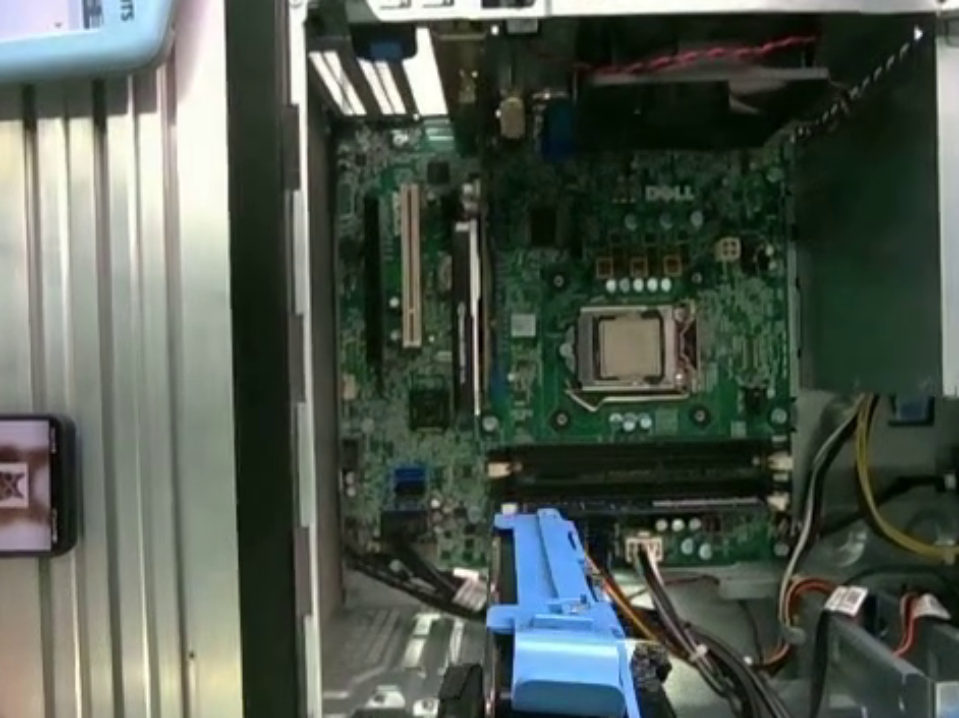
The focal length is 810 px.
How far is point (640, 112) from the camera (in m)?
0.330
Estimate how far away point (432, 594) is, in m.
0.379
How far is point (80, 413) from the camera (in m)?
0.455
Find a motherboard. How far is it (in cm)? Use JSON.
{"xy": [565, 328], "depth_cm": 43.6}
